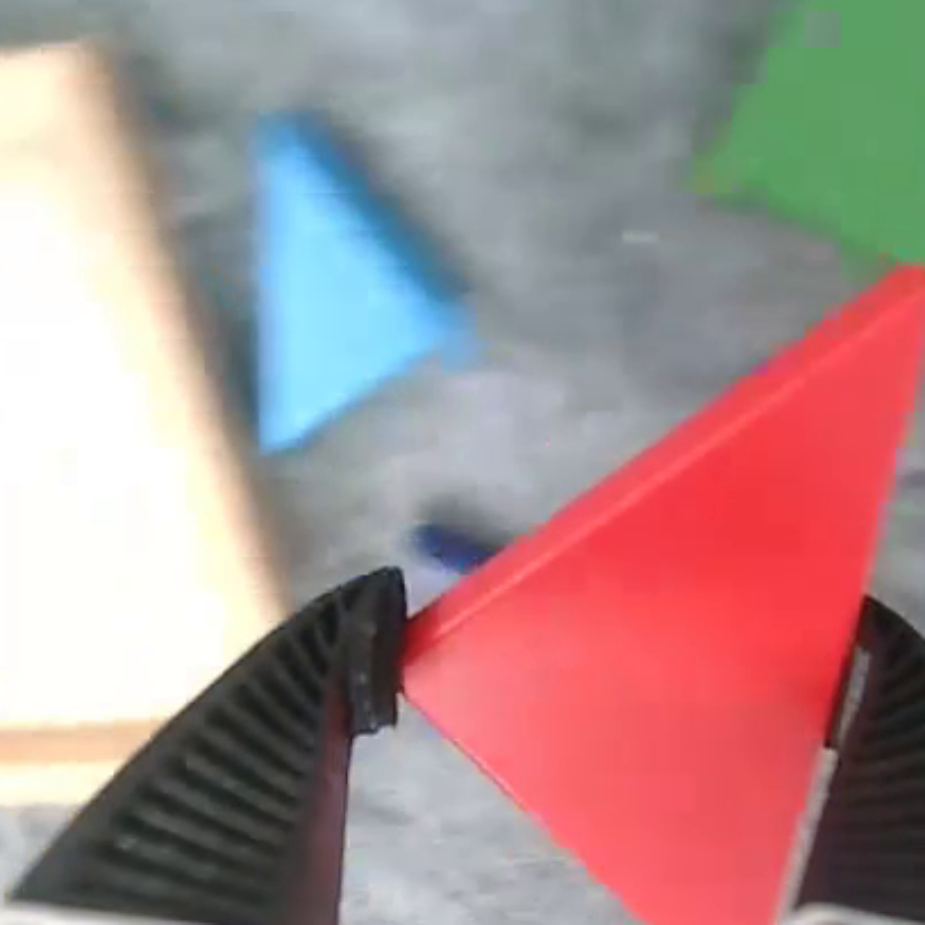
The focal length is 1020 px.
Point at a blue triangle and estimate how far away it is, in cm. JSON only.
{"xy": [355, 305], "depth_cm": 14.1}
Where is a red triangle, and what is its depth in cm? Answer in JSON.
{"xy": [637, 664], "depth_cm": 12.0}
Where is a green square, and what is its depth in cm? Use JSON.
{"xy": [914, 105], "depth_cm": 12.6}
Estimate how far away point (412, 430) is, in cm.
16.0
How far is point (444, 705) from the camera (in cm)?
12.1
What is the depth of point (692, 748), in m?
0.126
